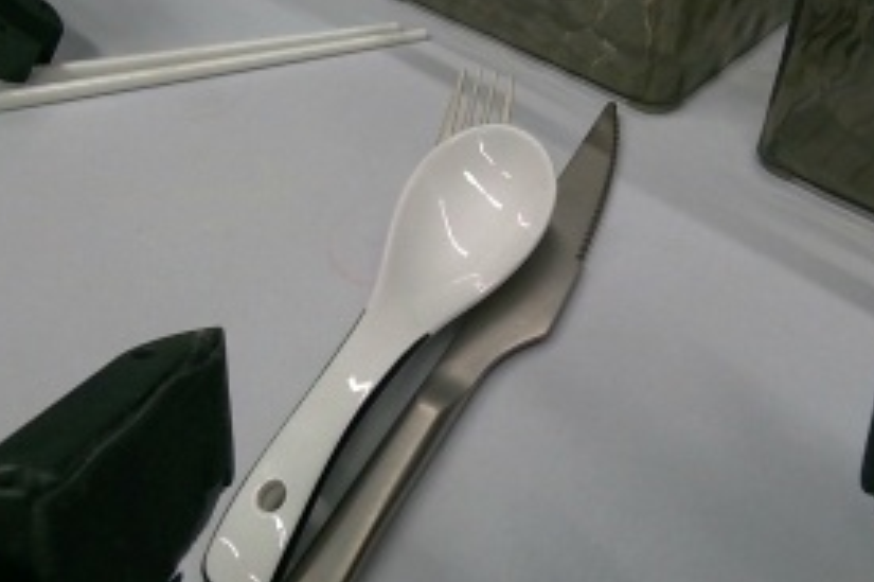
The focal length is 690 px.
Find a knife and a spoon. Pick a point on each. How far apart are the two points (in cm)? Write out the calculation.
Knife: pixel (506, 325), depth ≈ 17.8 cm
Spoon: pixel (478, 195), depth ≈ 18.7 cm
Offset in the image plane ≈ 3.6 cm
Depth offset = 18.7 - 17.8 = 0.9 cm
Distance = sqrt(offset in the image plane^2 + depth offset^2) = sqrt(3.6^2 + 0.9^2) = 3.7 cm
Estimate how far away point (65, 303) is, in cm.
20.0
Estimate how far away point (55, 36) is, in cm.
27.5
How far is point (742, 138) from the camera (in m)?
0.217
